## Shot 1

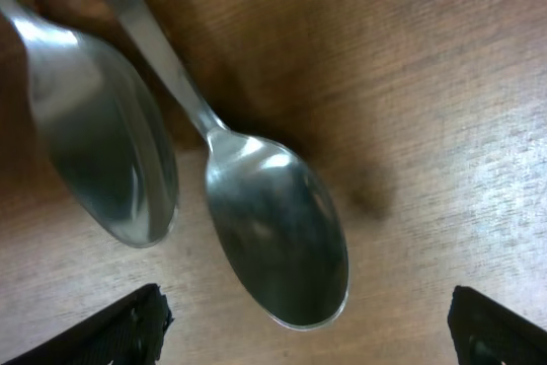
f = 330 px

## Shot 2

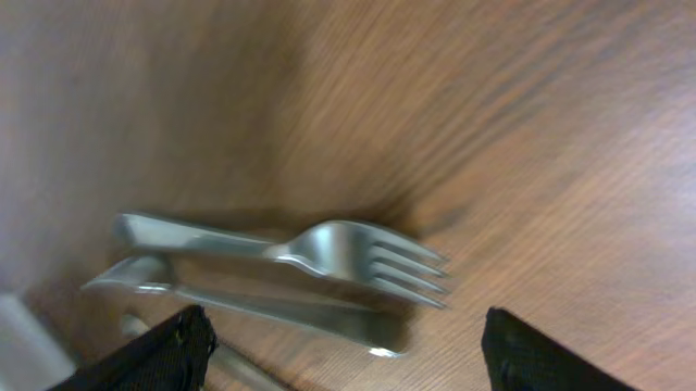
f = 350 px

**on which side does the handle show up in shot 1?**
left

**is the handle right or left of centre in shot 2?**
left

